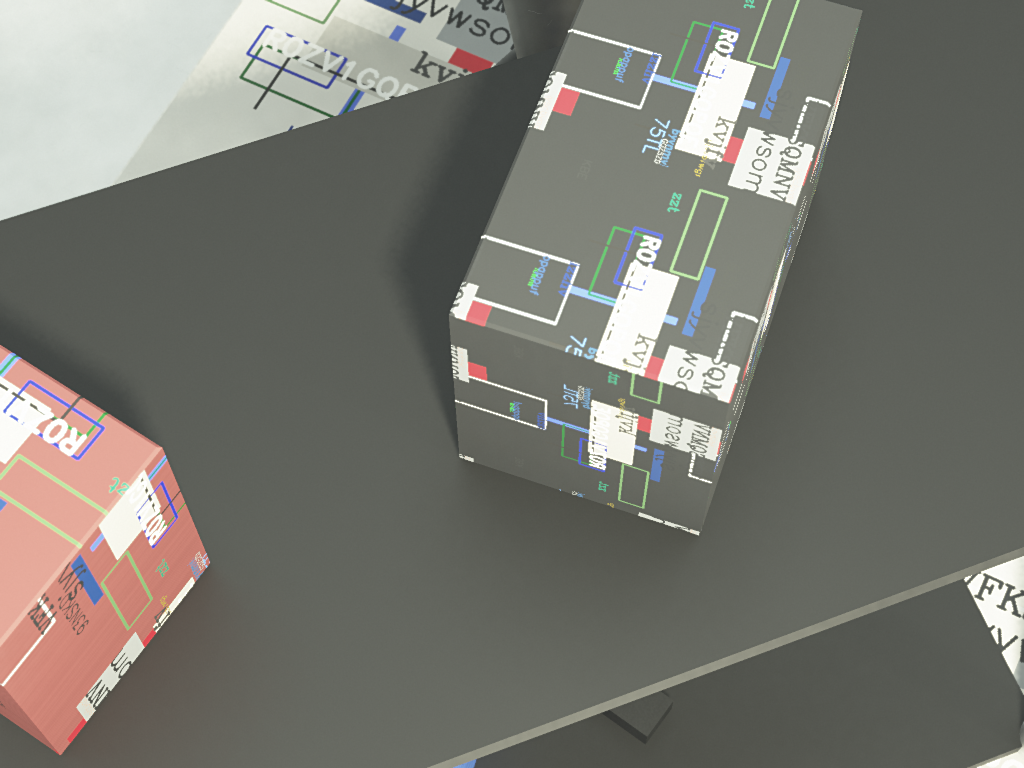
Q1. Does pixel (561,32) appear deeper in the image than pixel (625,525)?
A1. yes

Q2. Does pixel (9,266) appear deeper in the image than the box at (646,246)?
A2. yes

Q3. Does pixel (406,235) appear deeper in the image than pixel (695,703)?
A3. no

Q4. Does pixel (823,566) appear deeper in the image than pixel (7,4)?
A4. no

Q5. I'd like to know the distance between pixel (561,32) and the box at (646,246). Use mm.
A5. 245 mm

